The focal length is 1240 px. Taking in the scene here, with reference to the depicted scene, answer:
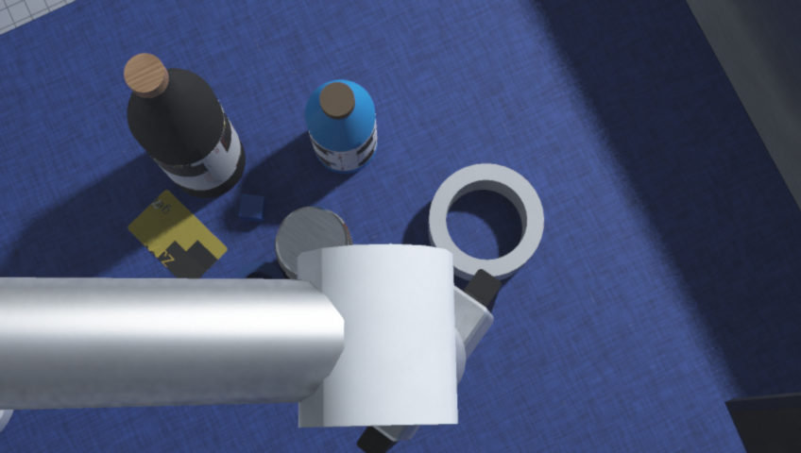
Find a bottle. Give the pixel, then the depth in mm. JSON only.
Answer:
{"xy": [342, 125], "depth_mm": 1082}

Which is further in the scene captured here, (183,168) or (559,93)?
(559,93)

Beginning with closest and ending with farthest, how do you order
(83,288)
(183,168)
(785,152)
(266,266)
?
(83,288)
(183,168)
(266,266)
(785,152)

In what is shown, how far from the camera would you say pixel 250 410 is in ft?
3.864

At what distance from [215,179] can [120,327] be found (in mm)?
592

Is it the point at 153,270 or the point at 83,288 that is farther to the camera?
the point at 153,270

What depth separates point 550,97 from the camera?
48.31 inches

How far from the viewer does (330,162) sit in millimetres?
1177

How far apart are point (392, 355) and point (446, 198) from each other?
580mm

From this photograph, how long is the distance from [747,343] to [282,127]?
1.626ft

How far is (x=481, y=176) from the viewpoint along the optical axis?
1.165m

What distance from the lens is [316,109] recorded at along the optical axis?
1.087 meters

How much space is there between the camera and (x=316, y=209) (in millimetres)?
1056

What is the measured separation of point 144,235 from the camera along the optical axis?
120.4cm

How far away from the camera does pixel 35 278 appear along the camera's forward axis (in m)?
0.580

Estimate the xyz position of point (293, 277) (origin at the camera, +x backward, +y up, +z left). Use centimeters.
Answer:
(-106.7, -4.4, 9.2)

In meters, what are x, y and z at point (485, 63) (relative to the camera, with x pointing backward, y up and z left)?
(-1.233, 0.162, -0.085)

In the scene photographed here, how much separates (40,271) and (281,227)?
29.0cm
